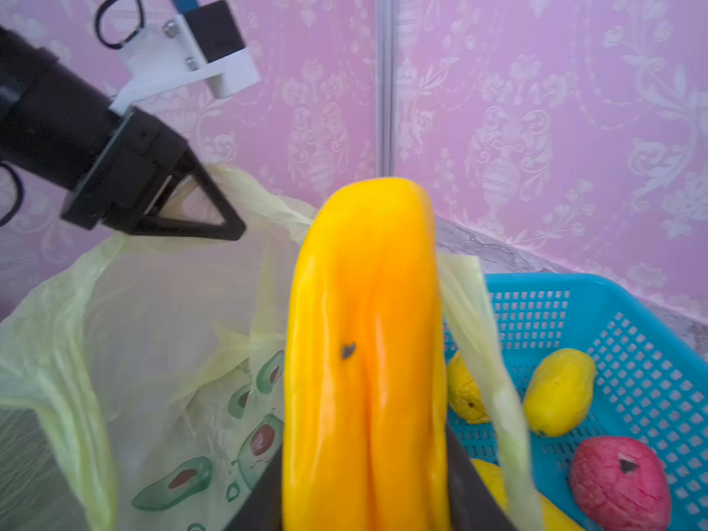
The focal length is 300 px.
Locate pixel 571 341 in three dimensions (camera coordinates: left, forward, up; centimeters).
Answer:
(-28.3, 37.8, -9.2)

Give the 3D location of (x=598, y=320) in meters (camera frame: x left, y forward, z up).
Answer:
(-0.299, 0.354, -0.062)

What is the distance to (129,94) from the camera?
6.98 inches

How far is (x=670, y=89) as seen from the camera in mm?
387

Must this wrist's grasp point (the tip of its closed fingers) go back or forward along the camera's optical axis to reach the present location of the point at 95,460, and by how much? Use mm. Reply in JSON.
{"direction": "forward", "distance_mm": 83}

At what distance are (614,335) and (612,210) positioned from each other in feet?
0.862

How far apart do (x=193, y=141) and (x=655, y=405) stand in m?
0.716

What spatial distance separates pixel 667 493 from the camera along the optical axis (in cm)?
22.9

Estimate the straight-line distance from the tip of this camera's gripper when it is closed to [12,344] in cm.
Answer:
19.5

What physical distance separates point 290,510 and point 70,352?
188mm

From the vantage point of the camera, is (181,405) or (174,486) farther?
(181,405)

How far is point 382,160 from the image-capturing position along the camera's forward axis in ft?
2.716

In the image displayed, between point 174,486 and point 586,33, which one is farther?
point 586,33

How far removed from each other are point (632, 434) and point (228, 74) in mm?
479

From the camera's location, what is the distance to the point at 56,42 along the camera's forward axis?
1.307ft

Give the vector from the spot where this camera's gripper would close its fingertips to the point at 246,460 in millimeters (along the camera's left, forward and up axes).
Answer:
(113, 222, -140)

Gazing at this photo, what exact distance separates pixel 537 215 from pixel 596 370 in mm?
325

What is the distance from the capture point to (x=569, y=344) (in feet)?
1.248

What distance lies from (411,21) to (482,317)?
75.3cm

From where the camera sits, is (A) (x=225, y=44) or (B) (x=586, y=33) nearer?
(A) (x=225, y=44)

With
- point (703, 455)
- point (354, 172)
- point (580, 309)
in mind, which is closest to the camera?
point (703, 455)

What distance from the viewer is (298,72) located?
60.1 cm

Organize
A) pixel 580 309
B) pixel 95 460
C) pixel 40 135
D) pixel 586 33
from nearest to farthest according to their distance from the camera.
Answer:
pixel 40 135, pixel 95 460, pixel 580 309, pixel 586 33

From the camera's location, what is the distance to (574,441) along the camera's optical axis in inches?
12.21

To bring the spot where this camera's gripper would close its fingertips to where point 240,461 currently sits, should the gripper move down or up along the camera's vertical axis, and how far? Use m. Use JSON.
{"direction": "down", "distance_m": 0.141}

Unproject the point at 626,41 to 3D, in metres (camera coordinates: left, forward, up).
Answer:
(-0.390, 0.403, 0.300)

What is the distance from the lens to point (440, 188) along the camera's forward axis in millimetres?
741
